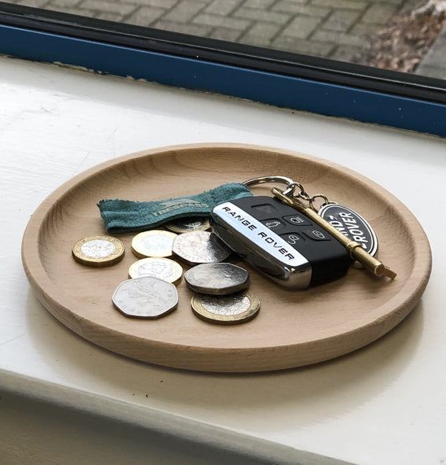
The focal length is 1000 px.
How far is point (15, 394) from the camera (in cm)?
41.0
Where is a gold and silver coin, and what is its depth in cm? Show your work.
Location: (226, 308)
Edges: (192, 308), (259, 307)
Apparent span = √((259 - 192)² + (308 - 307)²) = 67 px
Physical span ≈ 2.9 cm
Depth = focal length × physical span / apparent span = 1000 × 2.9 / 67 = 43.3 cm
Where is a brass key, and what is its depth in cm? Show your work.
Location: (339, 236)
Edges: (273, 187), (392, 278)
Apparent span = √((392 - 273)² + (278 - 187)²) = 150 px
Physical span ≈ 6.6 cm
Depth = focal length × physical span / apparent span = 1000 × 6.6 / 150 = 44.0 cm
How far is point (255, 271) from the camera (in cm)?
44.7
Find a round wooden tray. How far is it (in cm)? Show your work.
Location: (280, 308)
Edges: (22, 248), (425, 279)
Apparent span = √((425 - 22)² + (279 - 248)²) = 404 px
Physical span ≈ 17.6 cm
Depth = focal length × physical span / apparent span = 1000 × 17.6 / 404 = 43.6 cm
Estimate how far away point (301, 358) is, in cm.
40.1
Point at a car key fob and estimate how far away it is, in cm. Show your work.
Location: (280, 241)
Edges: (212, 210), (344, 273)
Apparent span = √((344 - 212)² + (273 - 210)²) = 146 px
Physical span ≈ 6.4 cm
Depth = focal length × physical span / apparent span = 1000 × 6.4 / 146 = 43.8 cm
